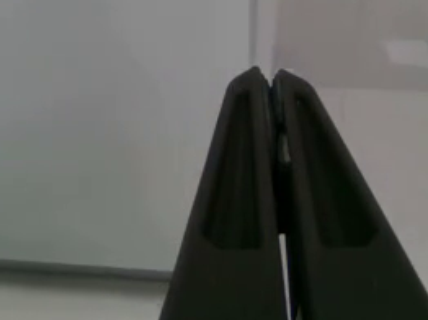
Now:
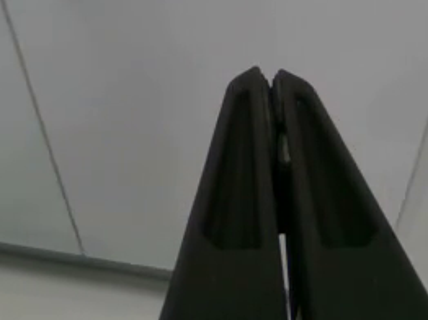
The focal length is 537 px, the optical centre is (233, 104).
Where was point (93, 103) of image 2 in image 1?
out of view
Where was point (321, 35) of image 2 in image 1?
[127, 19]
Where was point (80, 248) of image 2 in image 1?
out of view
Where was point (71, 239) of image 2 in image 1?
out of view
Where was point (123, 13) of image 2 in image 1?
out of view
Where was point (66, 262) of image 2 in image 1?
out of view
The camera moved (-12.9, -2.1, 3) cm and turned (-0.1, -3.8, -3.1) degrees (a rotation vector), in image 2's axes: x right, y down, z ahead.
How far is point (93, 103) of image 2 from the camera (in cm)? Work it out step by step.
Same point in image 1: out of view, so can't triangulate
Depth by eye ≈ 53.8 cm
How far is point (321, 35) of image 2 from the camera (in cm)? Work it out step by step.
Same point in image 1: (127, 19)
Lens distortion: small
Without the rotation = (127, 19) rotated by (0.1, 3.8, 3.1) degrees = (168, 14)
Parallax in x = 168 - 321 = -153 px
Pixels from centre = 168 - 233 = -65 px
Depth = (focal length · move right - pixels from centre · move ahead) / parallax = (537 · (-12.9) - (-65) · 3) / (-153) = (-6927.3 - (-195)) / (-153) = -6732.3 / (-153) = 44.0 cm
